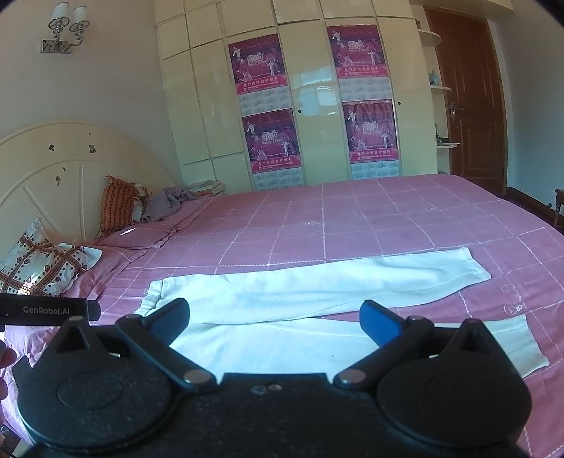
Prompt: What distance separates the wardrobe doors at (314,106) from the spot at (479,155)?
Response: 1.89 metres

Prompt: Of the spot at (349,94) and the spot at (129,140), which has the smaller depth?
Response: the spot at (129,140)

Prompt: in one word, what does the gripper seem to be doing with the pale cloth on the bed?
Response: folding

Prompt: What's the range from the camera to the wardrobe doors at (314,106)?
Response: 1.75 metres

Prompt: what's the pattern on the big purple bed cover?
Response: it has a grid of thin lines that makes large squares.

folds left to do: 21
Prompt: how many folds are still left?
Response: 21 folds

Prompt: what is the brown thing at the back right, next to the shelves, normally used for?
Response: it's a door, used for going in and out of the room.

